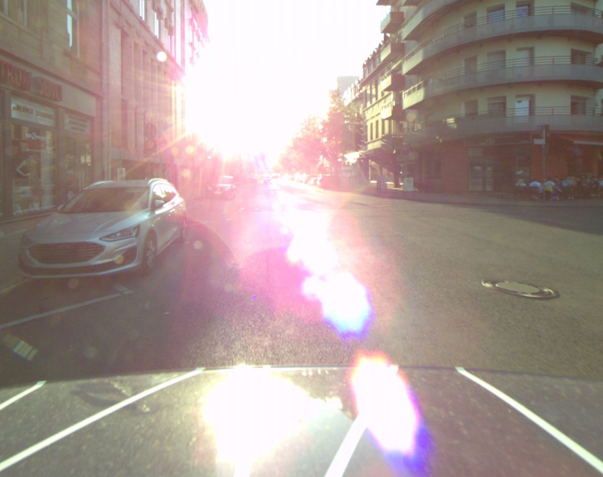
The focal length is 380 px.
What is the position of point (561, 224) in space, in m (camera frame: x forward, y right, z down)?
(12.58, 7.99, -0.56)

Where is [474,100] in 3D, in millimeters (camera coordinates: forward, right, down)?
(24013, 10916, -8873)

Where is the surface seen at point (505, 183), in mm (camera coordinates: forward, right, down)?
(27928, 14340, -4076)

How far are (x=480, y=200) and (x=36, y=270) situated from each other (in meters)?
21.9

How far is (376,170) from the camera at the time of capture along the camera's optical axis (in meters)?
46.3

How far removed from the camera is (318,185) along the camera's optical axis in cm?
4339

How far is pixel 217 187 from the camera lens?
23.3m

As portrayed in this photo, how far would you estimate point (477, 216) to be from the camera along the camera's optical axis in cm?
1420

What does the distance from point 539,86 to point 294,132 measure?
46.8 m

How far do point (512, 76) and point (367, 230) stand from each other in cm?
1748

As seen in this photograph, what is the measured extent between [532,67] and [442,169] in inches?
332

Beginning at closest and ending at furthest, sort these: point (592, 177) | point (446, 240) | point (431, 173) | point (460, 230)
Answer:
point (446, 240), point (460, 230), point (592, 177), point (431, 173)

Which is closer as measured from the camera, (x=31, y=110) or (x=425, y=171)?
(x=31, y=110)

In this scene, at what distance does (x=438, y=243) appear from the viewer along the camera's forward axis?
8.86 metres

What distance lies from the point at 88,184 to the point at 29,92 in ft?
15.2

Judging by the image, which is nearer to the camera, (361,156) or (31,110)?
(31,110)

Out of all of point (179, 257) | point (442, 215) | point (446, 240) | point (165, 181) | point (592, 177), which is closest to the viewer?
point (179, 257)

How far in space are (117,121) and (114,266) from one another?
1223cm

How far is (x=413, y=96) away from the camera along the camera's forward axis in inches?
1104

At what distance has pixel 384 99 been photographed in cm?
3954

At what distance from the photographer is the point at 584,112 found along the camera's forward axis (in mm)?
24976

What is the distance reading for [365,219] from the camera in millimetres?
12595

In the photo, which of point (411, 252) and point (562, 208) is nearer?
point (411, 252)
